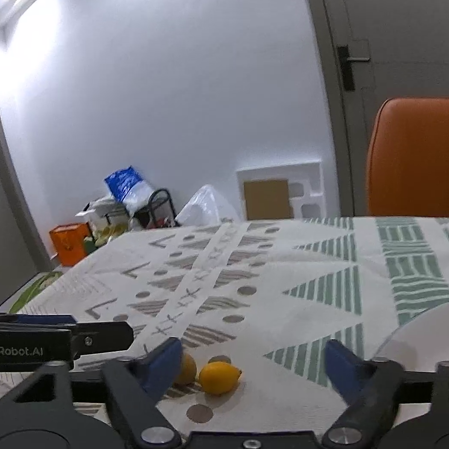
Q1. Does a 5 centimetres opening suffice to grasp the yellow fruit at pixel (218,377) across its width?
A1. yes

